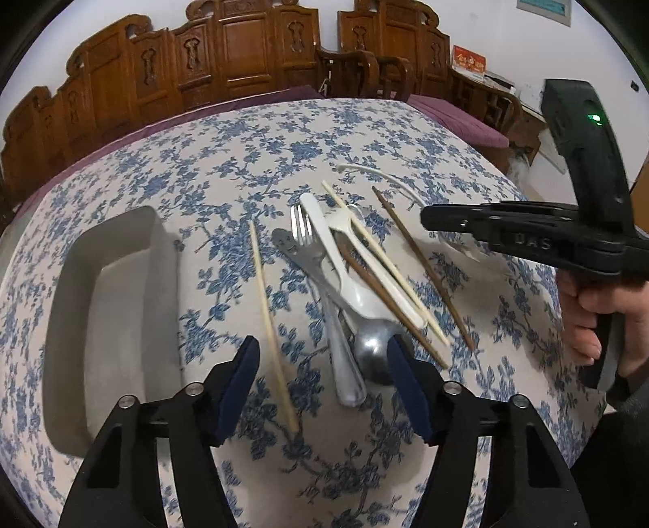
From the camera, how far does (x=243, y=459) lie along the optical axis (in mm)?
125

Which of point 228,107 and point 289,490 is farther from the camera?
point 228,107

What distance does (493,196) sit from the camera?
307mm

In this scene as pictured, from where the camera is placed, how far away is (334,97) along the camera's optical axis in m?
0.791

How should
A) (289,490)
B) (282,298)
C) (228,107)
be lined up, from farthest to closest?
(228,107), (282,298), (289,490)

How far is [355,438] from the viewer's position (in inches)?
5.41

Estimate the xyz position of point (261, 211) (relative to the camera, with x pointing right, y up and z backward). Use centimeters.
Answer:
(-6.7, 6.8, -25.3)

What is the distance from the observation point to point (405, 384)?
89 millimetres

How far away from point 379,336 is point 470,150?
0.466 meters

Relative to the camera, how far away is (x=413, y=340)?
0.179 meters

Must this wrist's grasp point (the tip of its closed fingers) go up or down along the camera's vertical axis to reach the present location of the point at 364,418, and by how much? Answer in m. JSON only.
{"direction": "down", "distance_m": 0.060}

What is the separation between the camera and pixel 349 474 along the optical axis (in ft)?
0.403

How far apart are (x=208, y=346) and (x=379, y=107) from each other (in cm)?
60.4

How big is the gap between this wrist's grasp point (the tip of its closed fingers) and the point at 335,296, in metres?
0.068

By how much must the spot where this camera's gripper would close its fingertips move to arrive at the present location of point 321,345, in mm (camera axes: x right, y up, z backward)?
(-1, -15, -45)

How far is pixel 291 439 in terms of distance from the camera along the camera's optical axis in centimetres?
13.6

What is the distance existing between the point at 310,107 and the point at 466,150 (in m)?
0.351

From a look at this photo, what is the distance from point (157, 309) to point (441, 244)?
10.32 inches

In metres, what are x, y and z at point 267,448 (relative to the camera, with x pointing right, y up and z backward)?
(-0.037, -0.111, -0.131)

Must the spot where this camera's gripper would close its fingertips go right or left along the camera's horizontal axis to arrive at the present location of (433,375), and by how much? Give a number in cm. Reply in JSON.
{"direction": "right", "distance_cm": 4.1}

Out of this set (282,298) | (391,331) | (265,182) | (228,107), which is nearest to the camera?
(391,331)

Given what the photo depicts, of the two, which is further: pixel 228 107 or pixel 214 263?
pixel 228 107

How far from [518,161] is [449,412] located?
5.941 feet

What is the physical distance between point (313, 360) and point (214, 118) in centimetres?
54.4

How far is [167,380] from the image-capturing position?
5.06 inches

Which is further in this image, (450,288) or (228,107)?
(228,107)

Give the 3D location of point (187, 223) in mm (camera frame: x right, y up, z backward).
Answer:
(-151, 59, -243)
